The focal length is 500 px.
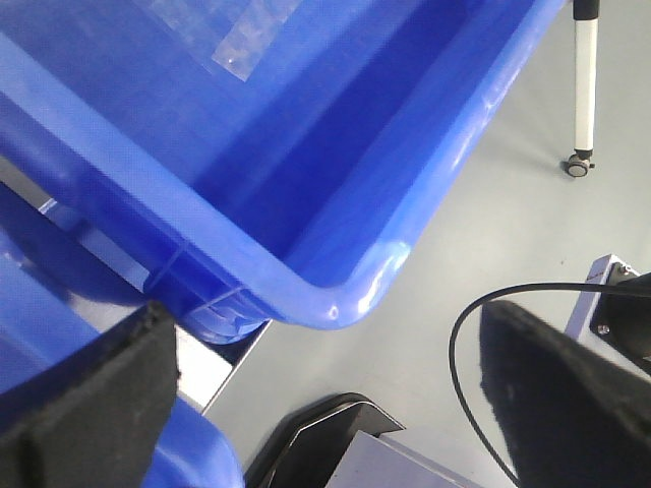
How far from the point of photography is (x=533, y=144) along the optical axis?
70.04 inches

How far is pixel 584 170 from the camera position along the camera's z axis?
5.912ft

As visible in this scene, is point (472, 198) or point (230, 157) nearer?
point (230, 157)

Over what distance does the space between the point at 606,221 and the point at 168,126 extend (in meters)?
1.819

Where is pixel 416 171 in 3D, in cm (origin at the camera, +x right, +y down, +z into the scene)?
(4.0, -2.3, 22.2)

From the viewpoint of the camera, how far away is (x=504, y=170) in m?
1.692

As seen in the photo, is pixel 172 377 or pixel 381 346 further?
pixel 381 346

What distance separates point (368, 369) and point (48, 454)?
1276 mm

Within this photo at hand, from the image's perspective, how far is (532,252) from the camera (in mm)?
1613

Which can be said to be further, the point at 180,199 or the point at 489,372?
the point at 180,199

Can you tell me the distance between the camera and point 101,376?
8.0 cm

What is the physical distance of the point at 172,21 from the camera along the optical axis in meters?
0.355

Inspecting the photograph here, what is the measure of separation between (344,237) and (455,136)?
0.070 metres

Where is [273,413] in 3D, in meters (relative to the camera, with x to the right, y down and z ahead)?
(-0.123, 0.443, 1.177)

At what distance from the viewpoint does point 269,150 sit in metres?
0.370

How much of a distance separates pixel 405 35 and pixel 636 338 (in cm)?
33.3

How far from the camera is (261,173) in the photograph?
36.3 centimetres
